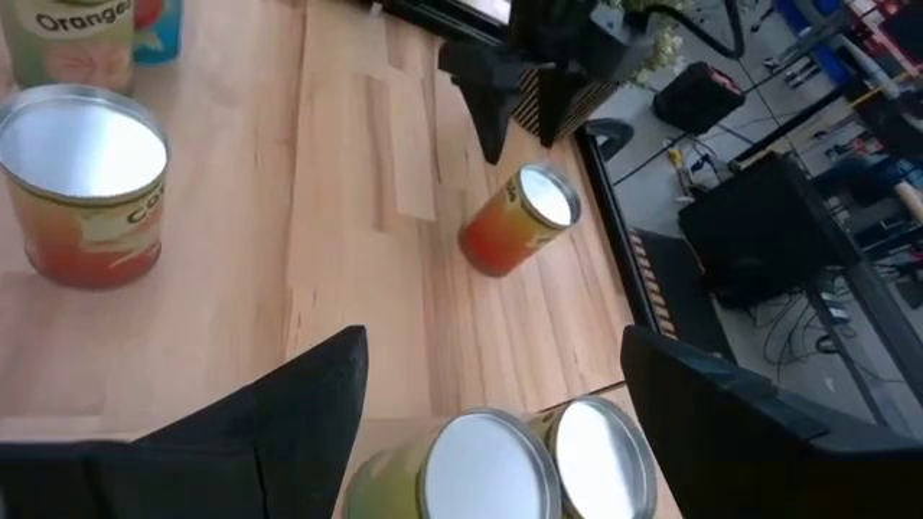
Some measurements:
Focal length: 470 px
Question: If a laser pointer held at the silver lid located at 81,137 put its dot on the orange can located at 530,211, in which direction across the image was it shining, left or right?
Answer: right

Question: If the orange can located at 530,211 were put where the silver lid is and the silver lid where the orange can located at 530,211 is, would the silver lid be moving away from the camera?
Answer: yes

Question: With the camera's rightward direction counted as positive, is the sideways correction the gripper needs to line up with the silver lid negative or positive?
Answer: negative

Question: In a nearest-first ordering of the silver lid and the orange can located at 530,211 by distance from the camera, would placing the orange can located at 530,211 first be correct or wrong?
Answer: wrong

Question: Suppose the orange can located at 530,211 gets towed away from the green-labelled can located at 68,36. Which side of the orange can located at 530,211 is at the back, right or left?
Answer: left

